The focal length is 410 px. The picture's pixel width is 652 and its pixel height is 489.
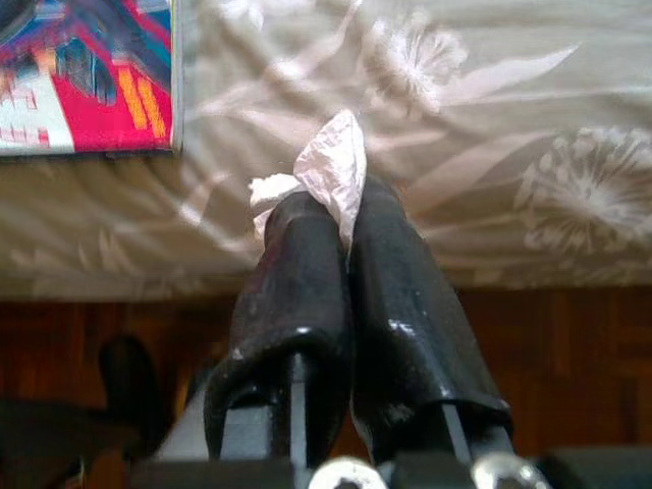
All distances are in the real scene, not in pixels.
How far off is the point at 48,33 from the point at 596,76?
0.950ft

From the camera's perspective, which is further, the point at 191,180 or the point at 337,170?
the point at 191,180

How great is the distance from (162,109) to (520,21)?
0.197 metres

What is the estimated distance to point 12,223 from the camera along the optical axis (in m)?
0.251

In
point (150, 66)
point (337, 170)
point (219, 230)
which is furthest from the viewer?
point (219, 230)

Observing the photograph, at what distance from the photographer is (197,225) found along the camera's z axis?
255 millimetres

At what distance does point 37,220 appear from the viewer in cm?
24.9

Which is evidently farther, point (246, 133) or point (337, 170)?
point (246, 133)

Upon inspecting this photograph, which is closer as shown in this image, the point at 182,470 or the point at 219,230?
the point at 182,470

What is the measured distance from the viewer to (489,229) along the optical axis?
0.258 metres

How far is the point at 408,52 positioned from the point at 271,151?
92mm

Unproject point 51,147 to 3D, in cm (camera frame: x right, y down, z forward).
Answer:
(-14.4, -5.0, 21.5)

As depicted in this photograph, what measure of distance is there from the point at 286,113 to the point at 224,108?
0.034 metres

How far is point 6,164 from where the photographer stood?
0.749 feet

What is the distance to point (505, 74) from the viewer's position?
222 mm

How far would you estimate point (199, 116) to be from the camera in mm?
223

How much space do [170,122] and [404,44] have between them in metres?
0.133

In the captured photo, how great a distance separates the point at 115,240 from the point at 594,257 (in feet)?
1.018

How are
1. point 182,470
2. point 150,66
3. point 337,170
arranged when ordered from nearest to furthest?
point 182,470, point 337,170, point 150,66

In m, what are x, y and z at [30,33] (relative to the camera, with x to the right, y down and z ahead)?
(-0.152, -0.107, 0.211)

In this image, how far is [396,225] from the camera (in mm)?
69

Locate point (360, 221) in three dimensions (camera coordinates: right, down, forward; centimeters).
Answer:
(0.6, -0.3, 7.2)

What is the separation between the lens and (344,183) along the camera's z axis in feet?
0.249
